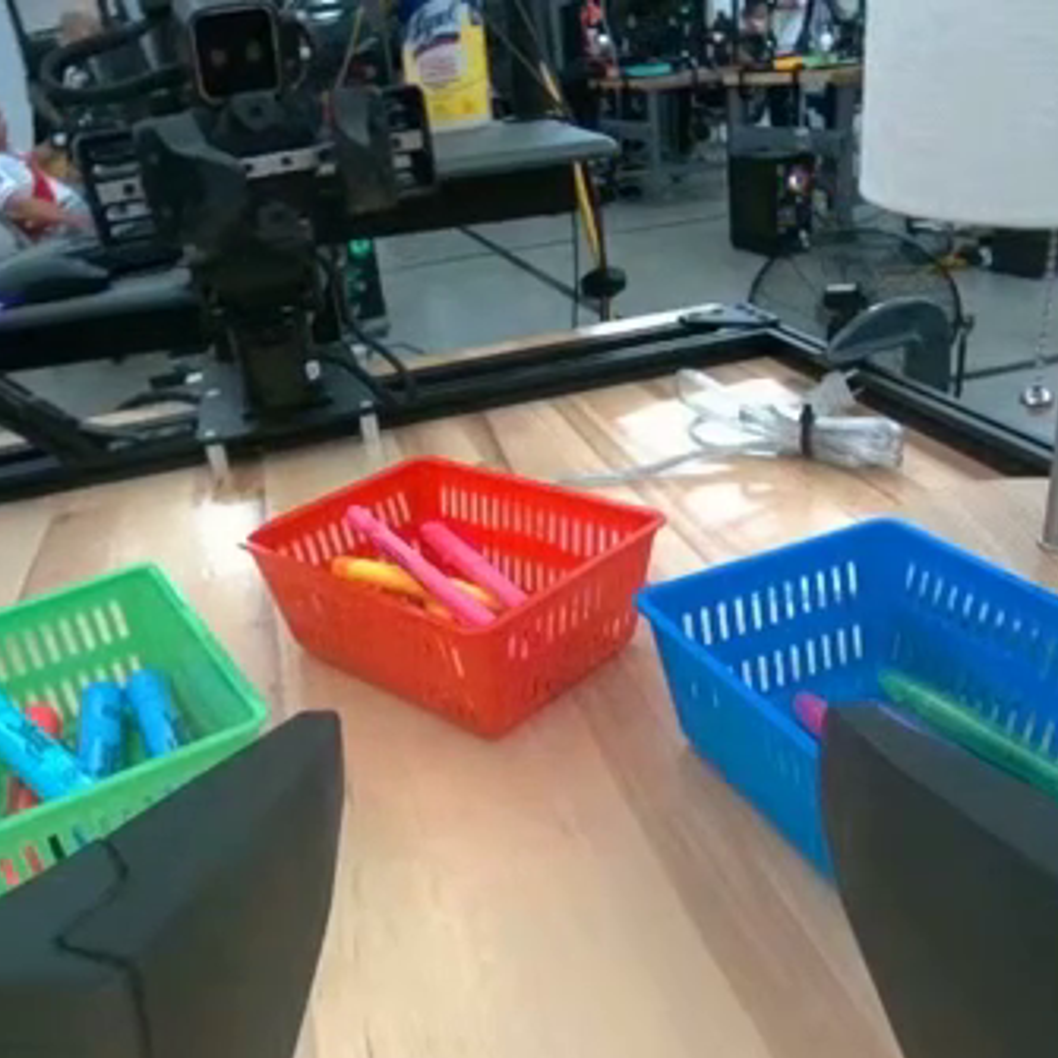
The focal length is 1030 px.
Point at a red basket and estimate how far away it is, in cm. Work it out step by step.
Location: (566, 538)
Edge pixels: (247, 542), (627, 637)
Span in pixels = √((627 − 247)² + (637 − 542)²) = 392 px
Actual span ≈ 17.1 cm
Distance from the camera = focal length × actual span / span in pixels = 1030 × 17.1 / 392 = 44.9 cm
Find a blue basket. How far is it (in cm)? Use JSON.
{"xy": [860, 601], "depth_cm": 38.7}
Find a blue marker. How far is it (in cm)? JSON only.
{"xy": [33, 753], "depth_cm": 36.0}
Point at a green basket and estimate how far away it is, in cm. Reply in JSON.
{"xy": [115, 626], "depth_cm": 42.9}
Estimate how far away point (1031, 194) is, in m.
0.302
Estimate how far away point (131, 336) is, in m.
1.026
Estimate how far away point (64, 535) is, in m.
0.636
